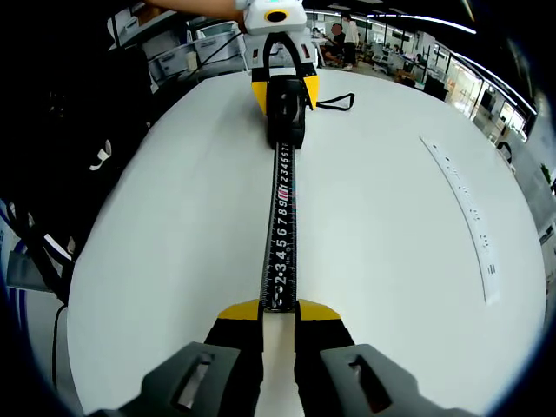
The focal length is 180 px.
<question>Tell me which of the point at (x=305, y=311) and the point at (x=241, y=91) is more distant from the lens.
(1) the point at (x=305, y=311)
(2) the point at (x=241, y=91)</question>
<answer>2</answer>
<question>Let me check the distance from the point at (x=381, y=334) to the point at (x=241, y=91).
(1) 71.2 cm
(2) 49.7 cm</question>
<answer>2</answer>
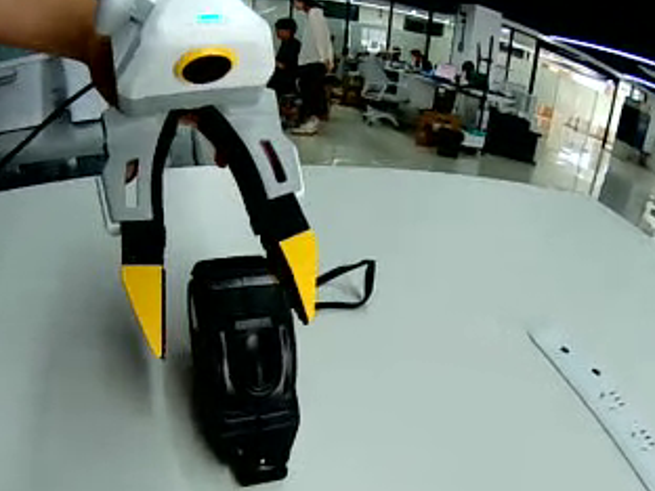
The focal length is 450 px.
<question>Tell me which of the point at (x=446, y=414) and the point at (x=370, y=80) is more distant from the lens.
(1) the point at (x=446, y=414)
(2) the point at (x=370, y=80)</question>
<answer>2</answer>
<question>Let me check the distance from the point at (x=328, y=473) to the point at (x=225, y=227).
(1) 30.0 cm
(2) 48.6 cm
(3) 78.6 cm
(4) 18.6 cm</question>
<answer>1</answer>
